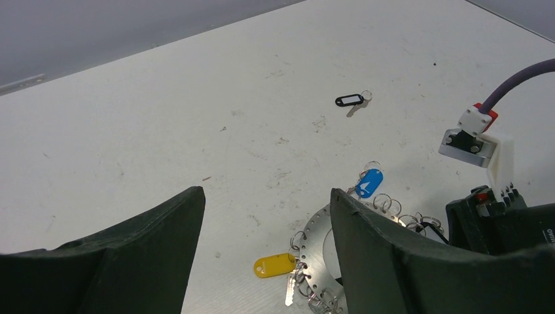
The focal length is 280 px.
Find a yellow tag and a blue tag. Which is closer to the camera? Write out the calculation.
Yellow tag: at (274, 265), depth ≈ 32.4 cm
Blue tag: at (372, 179), depth ≈ 38.3 cm
Comparison: 32.4 < 38.3
Answer: yellow tag
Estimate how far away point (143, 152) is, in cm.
42.7
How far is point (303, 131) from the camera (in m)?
0.44
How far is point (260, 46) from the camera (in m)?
0.58
